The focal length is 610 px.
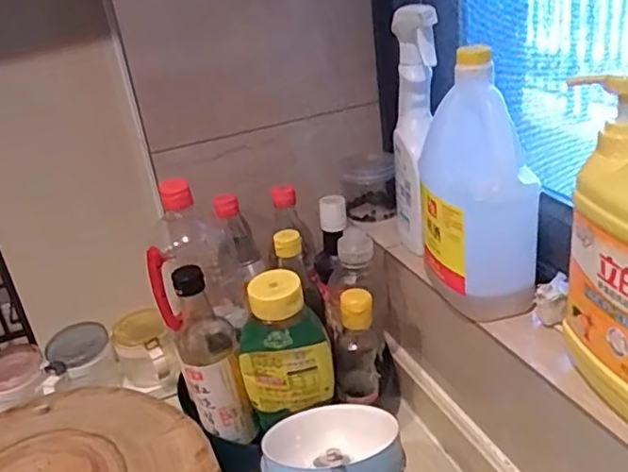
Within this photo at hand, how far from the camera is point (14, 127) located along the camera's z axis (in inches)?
35.52

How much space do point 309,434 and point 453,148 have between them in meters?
0.31

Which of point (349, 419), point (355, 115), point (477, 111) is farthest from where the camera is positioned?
point (355, 115)

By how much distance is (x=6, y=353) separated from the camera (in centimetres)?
83.0

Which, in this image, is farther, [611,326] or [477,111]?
[477,111]

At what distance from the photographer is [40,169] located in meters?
1.00

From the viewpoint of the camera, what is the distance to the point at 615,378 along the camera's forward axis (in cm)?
45.3

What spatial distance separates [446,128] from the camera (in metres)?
0.58

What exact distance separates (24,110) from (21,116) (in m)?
0.02

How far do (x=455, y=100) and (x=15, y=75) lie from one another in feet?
1.82

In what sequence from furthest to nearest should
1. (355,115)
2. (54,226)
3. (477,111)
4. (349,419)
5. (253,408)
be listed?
(54,226) > (355,115) > (253,408) > (349,419) > (477,111)

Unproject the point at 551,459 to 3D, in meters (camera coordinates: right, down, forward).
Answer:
(0.259, 0.244, 0.664)

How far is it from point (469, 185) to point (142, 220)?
0.77 m

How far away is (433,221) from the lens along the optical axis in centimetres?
60.9

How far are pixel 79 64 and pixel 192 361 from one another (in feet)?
1.25

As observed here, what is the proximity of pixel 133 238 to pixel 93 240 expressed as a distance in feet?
0.24

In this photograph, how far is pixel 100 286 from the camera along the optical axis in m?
1.25

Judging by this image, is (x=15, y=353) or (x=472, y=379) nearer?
(x=472, y=379)

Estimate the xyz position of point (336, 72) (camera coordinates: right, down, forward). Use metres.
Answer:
(0.034, -0.249, 0.926)

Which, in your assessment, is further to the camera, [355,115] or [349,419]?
[355,115]

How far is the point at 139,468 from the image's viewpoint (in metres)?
0.64

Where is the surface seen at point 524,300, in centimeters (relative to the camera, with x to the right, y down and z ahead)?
(20.3, 6.2, 58.6)

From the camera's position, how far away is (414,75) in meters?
0.66
